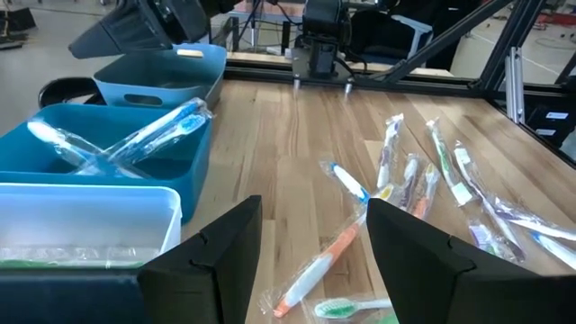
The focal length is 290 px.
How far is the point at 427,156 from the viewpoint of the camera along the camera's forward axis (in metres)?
0.433

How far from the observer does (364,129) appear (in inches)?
19.01

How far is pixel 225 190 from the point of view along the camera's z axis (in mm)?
340

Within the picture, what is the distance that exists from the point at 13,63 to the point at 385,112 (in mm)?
3686

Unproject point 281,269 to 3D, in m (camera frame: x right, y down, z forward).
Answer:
(-0.008, 0.095, 0.264)

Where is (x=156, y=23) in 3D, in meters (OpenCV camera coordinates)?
(-0.112, -0.118, 0.242)

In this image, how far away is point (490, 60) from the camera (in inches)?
23.69

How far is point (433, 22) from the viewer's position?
5.702 ft

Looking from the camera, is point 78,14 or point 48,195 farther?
point 78,14

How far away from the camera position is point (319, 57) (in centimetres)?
59.0

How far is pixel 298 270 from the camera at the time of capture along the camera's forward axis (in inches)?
10.40

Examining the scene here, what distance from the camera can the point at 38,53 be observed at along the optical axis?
3010 millimetres

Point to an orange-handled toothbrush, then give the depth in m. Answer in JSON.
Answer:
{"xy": [314, 269], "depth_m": 0.258}

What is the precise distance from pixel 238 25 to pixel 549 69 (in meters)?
3.303

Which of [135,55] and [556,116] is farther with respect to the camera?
[556,116]

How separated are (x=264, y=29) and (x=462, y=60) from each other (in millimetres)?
1922

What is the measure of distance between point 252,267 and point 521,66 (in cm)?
71.2

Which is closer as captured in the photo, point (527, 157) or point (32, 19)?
point (527, 157)
